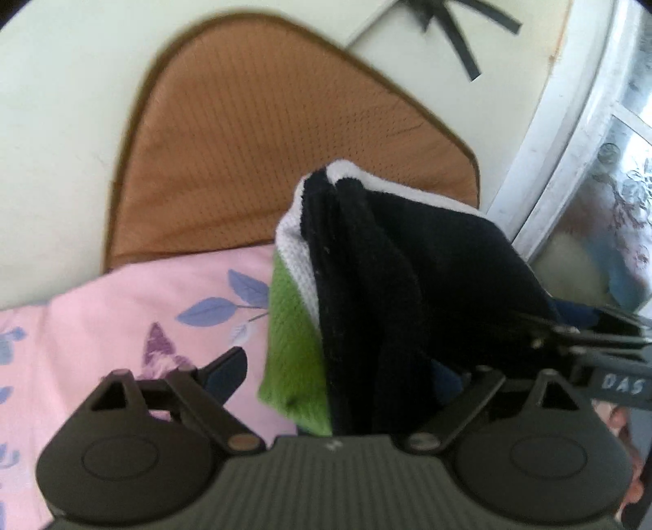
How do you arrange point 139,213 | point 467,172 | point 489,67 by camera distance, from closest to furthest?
point 139,213 → point 489,67 → point 467,172

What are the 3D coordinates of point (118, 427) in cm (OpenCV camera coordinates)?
(-5.2, 3.7, 5.3)

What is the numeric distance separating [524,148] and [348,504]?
0.433 metres

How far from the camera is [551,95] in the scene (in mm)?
255

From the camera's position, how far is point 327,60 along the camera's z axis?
0.560 feet

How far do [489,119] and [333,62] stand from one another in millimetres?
215

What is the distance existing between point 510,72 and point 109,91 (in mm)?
381

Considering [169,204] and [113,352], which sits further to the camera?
[169,204]

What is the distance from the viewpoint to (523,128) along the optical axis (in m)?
0.311

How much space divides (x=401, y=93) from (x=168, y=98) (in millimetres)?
178

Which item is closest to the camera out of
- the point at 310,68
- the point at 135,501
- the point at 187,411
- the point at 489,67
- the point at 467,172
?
the point at 135,501

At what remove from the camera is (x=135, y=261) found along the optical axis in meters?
0.206

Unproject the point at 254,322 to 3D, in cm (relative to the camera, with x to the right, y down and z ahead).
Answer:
(-5.1, 2.9, 19.3)

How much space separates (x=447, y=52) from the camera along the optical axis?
204 mm

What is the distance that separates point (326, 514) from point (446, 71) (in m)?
0.312

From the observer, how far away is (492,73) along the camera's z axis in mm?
235

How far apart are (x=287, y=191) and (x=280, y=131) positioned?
52 mm

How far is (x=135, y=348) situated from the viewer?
0.165m

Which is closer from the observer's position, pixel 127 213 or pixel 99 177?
pixel 99 177

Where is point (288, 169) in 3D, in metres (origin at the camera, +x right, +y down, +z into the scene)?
(-0.034, -0.082, 0.220)

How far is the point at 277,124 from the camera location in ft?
0.630

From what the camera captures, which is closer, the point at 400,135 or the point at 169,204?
the point at 169,204

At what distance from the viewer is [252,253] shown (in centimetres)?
23.0
